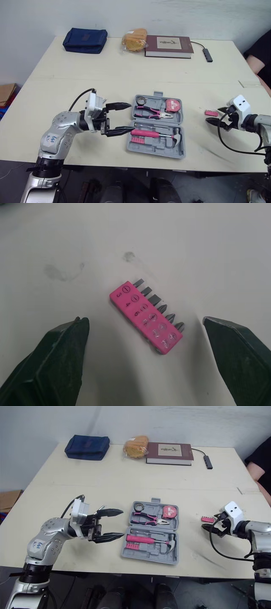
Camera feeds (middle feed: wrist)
From where this photo was taken, how far away is the loose pink bit holder seen at x=145, y=316?
0.101 meters.
From where this photo was taken, how far away is pixel x=120, y=345?
0.102 meters.
From where this photo was taken, how far away is pixel x=103, y=313?
0.108 meters.
From where this photo was taken, how far away is pixel x=97, y=333?
0.103 meters.
From where this photo was taken, how far away is pixel x=124, y=366?
0.098 meters.
From where this photo was taken, how far away is pixel x=221, y=354?
0.080 meters.
Is pixel x=245, y=335 nearer than 0.15 meters to the camera or not?
Yes.
Estimate the camera's range to pixel x=237, y=368.
0.068 meters.
